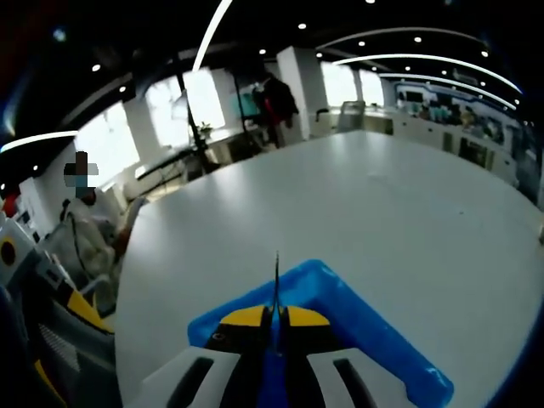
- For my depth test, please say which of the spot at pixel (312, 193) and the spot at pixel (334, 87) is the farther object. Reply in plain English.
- The spot at pixel (334, 87) is more distant.
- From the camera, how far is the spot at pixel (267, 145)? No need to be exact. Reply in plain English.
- About 236 centimetres.
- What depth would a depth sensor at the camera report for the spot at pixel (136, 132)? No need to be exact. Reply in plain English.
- 260 centimetres from the camera.
